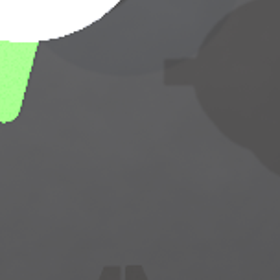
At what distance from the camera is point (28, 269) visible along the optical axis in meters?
0.557

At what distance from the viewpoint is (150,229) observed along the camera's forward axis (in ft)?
1.766

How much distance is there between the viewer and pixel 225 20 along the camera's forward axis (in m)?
0.432

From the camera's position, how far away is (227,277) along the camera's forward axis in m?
0.576
